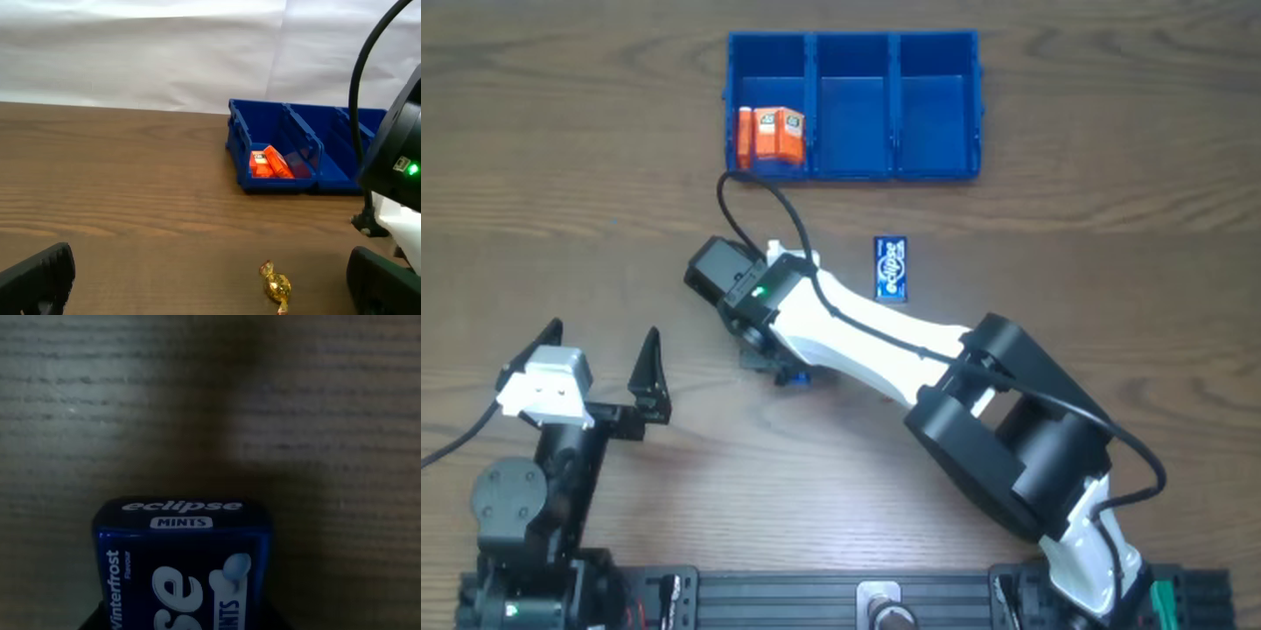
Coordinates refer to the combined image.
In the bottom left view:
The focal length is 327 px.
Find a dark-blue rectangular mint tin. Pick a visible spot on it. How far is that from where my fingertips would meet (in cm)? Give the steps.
Where the fingertips would meet: pixel (193, 597), depth ≈ 9.9 cm
Dark-blue rectangular mint tin: pixel (182, 583), depth ≈ 6.7 cm
Forward = object depth - fingertip depth = 6.7 - 9.9 = -3.2 cm
Right of the fingertips ≈ -0.2 cm
Down from the fingertips ≈ -1.3 cm
Straight-line distance = sqrt(forward^2 + right^2 + down^2) = sqrt((-3.2)^2 + (-0.2)^2 + (-1.3)^2) = 3.5 cm
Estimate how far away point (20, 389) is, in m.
0.082
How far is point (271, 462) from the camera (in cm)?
8.5
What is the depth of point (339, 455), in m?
0.085
